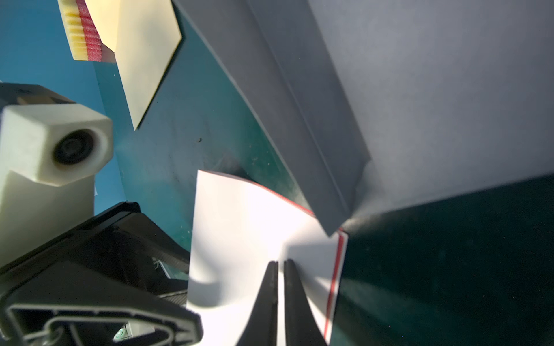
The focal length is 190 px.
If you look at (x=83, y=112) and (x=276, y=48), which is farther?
(x=83, y=112)

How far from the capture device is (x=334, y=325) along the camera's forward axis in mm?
81

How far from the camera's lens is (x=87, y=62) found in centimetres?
48.5

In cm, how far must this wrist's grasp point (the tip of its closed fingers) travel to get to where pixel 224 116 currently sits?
8.3

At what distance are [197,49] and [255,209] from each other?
0.094 meters

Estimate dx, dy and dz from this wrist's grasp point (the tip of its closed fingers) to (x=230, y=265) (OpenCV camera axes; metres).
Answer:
(-0.030, 0.009, 0.026)

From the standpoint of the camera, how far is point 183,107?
14.6 cm

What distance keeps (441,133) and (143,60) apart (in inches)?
9.19

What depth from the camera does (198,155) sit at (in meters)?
0.144

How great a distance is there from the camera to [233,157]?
11.3cm

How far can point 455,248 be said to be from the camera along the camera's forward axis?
0.162 feet

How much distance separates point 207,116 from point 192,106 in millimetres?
21

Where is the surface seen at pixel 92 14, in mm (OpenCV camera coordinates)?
(-234, -174, 245)

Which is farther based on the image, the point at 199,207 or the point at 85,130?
the point at 199,207

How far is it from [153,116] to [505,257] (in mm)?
249

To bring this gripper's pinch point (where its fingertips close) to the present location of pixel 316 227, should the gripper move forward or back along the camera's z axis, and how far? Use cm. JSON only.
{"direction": "back", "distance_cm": 1.8}

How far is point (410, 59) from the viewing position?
4.7 centimetres

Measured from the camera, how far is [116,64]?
0.298 meters

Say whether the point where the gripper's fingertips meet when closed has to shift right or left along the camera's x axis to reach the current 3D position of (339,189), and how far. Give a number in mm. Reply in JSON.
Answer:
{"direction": "right", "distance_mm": 21}

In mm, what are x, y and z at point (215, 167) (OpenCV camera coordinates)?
(-42, 3, 131)

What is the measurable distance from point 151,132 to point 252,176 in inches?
7.06

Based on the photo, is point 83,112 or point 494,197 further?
point 83,112

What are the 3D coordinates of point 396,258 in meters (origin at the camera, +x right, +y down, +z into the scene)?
(0.037, 0.028, 0.060)

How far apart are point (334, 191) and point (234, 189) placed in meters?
0.061

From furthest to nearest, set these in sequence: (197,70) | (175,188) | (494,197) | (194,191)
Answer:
(175,188) → (194,191) → (197,70) → (494,197)

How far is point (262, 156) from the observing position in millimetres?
95

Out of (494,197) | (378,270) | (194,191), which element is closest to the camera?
(494,197)
